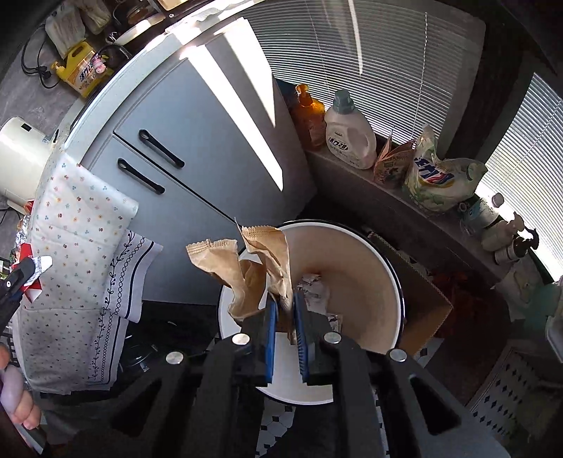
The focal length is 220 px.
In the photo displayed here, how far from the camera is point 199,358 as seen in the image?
0.067 meters

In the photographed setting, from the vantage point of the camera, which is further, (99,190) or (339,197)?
(339,197)

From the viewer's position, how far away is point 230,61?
0.304 m

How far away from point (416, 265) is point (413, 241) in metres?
0.191

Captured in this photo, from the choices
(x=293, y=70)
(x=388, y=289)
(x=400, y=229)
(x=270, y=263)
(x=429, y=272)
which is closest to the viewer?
(x=270, y=263)

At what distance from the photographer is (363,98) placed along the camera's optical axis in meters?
0.464

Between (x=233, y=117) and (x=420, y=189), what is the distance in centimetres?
46.9

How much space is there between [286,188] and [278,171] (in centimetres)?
10.3

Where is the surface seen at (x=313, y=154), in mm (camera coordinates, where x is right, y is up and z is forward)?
(107, 291, 677)

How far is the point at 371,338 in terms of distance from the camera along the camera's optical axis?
283 millimetres

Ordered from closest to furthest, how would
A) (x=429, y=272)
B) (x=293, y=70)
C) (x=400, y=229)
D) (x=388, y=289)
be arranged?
(x=388, y=289) < (x=293, y=70) < (x=400, y=229) < (x=429, y=272)

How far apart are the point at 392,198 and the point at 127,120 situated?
0.675 meters

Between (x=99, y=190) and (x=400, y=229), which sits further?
(x=400, y=229)

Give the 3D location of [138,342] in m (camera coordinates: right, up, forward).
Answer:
(-0.496, -0.349, 0.569)

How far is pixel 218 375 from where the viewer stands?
5.5cm

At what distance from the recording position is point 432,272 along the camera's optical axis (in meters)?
0.776

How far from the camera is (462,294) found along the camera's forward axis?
0.538 meters

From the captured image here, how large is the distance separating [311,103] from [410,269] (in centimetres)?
51.6

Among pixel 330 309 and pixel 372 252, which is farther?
pixel 330 309

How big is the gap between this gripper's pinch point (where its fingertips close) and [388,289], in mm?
166

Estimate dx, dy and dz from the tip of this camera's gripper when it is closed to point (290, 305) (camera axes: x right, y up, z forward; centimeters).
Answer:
(0.4, 0.3, -1.7)

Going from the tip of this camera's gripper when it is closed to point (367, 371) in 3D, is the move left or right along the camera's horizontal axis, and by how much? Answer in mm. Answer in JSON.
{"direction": "right", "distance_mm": 26}

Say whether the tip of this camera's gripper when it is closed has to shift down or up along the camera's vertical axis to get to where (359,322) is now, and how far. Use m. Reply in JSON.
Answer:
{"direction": "down", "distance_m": 0.119}

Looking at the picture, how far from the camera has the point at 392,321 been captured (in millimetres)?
221

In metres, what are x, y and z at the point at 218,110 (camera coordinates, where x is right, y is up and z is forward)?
(-0.127, 0.266, 0.369)

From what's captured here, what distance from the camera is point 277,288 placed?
112mm

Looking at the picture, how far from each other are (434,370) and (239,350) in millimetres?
1041
